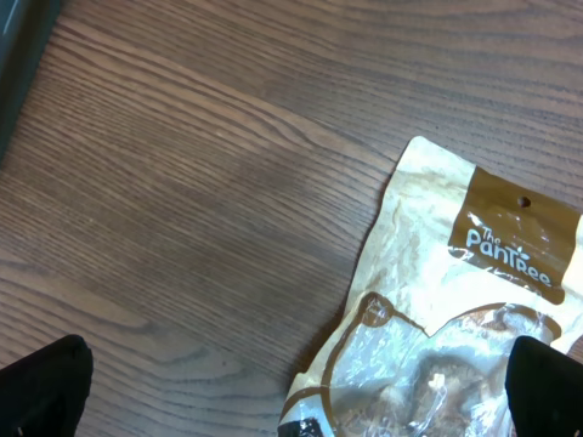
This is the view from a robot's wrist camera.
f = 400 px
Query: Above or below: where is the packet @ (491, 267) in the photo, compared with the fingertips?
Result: In the photo, the packet @ (491, 267) is above the fingertips.
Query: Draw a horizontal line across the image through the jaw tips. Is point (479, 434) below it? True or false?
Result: True.
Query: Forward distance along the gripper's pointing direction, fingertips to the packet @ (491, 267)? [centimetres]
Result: The packet @ (491, 267): 11.5 cm.
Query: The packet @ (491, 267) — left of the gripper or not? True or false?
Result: false
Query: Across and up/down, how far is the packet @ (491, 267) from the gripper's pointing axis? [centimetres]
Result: The gripper should go 11.1 cm right and 4.8 cm down.
